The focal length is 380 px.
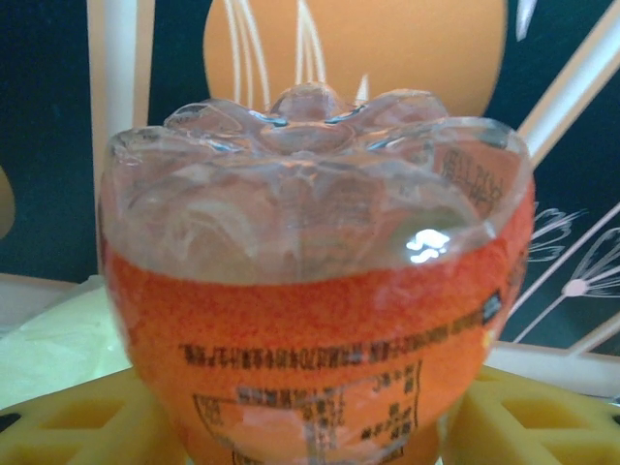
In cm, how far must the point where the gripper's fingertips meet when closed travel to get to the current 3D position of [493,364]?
63.7

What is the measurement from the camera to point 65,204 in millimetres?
357

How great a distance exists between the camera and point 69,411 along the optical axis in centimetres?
6.7

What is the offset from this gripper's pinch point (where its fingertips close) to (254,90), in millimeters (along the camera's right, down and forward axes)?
(-43, -146, 204)

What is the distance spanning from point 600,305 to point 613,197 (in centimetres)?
21.7

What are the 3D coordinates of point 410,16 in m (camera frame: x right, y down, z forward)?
(0.073, -0.155, 0.270)

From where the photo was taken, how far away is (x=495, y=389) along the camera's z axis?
7.3cm

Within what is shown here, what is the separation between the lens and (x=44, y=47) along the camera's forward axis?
267 mm

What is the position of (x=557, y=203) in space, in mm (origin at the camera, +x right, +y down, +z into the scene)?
(263, -32, 401)

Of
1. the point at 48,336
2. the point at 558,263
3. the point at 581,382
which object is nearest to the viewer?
the point at 48,336

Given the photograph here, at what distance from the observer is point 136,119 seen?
30.6 cm

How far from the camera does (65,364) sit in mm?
231

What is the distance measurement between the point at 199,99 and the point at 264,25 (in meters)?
0.076

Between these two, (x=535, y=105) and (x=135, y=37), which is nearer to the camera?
(x=135, y=37)

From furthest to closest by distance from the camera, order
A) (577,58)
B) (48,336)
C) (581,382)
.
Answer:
(581,382), (577,58), (48,336)

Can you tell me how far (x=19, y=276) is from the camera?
0.416 m

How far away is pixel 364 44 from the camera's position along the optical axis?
0.919ft

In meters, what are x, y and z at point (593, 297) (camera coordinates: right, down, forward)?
(0.394, 0.087, 0.524)

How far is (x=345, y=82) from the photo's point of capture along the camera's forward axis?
29.8 cm

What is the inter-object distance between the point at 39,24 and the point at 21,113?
7.4cm

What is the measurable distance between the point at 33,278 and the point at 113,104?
0.248 metres

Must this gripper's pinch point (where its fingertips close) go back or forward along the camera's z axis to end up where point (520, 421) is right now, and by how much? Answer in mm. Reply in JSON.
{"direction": "back", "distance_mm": 28}

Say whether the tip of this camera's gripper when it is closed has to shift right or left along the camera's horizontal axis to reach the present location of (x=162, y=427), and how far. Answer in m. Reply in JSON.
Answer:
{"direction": "left", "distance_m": 0.029}

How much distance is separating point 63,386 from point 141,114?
20.3 cm

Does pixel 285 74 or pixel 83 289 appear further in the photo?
pixel 285 74

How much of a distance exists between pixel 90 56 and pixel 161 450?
0.292m

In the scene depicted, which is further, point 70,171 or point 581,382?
point 581,382
